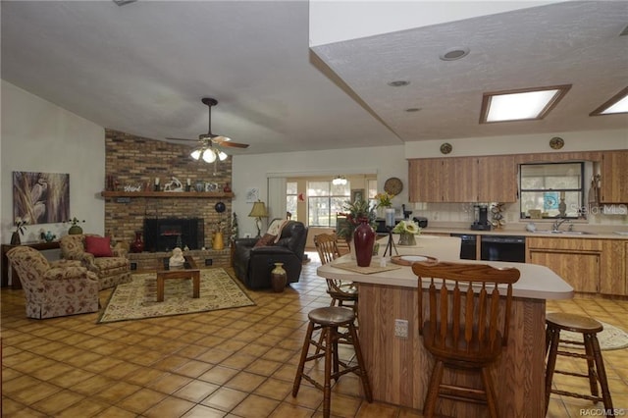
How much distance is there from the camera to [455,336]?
1803 mm

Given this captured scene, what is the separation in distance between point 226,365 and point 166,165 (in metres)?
5.59

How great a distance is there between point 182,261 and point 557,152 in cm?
570

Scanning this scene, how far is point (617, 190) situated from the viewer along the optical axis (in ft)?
16.0

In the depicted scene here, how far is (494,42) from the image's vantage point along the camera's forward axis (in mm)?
2080

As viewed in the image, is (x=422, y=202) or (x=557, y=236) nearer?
(x=557, y=236)

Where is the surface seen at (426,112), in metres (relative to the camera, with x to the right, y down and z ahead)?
(1.23, -1.06, 3.79)

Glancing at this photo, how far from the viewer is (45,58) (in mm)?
4230

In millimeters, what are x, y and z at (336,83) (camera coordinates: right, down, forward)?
(267, -1514, 4172)

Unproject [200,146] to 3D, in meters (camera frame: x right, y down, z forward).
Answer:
(-1.66, -0.91, 5.04)

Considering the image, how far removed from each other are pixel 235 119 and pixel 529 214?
5.00 m

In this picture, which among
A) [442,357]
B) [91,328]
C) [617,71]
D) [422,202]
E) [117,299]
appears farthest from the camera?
[422,202]

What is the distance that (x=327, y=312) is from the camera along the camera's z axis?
2383 millimetres

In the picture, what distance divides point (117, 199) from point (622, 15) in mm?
7555

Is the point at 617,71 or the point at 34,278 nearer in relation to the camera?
the point at 617,71

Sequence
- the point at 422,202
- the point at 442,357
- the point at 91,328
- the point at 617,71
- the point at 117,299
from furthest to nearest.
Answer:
the point at 422,202, the point at 117,299, the point at 91,328, the point at 617,71, the point at 442,357

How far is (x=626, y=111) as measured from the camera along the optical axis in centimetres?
385

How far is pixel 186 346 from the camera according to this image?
3236mm

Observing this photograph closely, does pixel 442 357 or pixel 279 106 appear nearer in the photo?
pixel 442 357

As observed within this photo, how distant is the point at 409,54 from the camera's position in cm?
226

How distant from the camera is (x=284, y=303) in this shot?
15.0ft

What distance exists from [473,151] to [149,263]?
627 centimetres

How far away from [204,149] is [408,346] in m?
3.70
